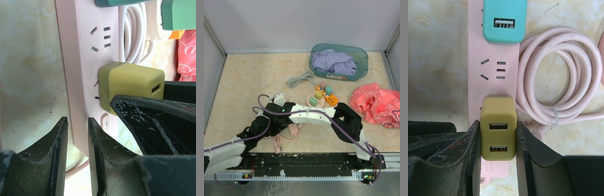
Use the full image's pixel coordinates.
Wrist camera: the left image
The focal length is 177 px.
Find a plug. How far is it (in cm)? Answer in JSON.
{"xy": [130, 81], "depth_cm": 12.4}
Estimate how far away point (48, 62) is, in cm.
14.2
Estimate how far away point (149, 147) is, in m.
0.123
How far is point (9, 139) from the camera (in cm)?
12.9
